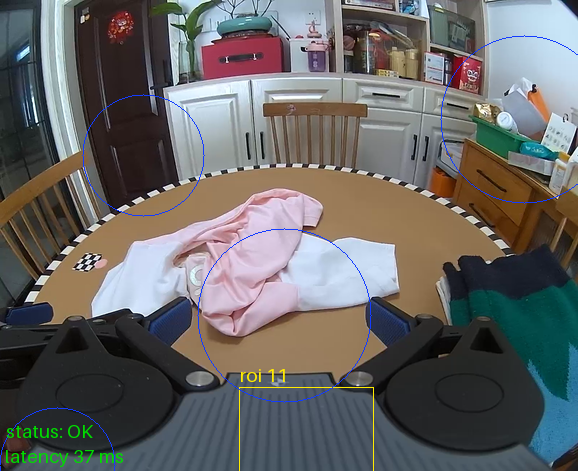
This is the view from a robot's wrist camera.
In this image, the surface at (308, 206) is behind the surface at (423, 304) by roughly 16 centimeters.
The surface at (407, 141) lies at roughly 118 centimeters from the camera.
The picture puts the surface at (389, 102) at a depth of 109 centimeters.
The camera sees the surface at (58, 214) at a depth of 159 centimeters.
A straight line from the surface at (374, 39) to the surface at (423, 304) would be 127 centimeters long.
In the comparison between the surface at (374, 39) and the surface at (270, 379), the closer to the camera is the surface at (270, 379).
